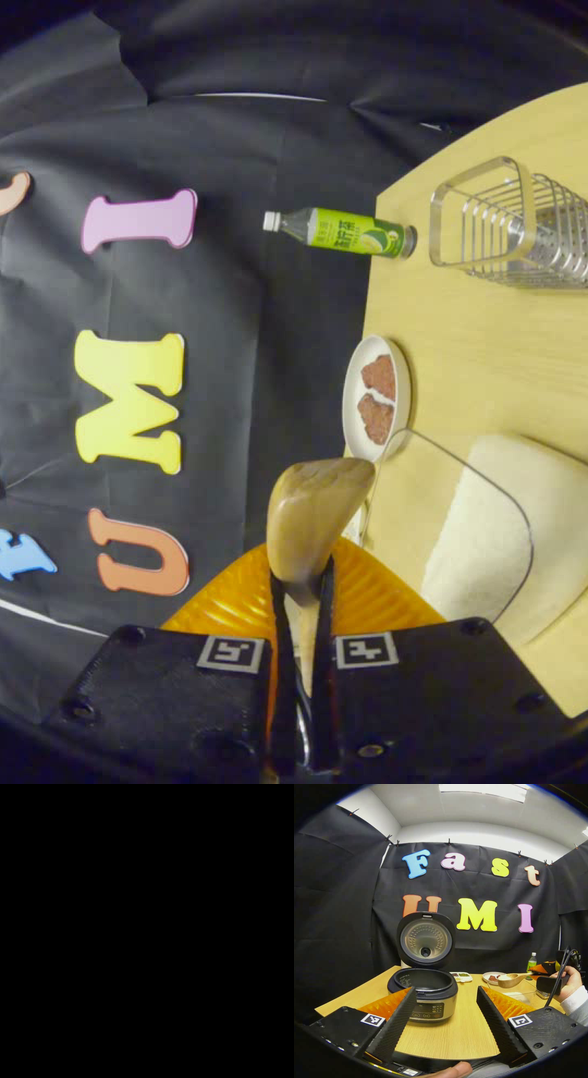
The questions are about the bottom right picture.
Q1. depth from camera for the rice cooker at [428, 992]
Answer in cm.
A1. 32.3cm

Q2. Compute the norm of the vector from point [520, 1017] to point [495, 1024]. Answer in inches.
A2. 1.0in

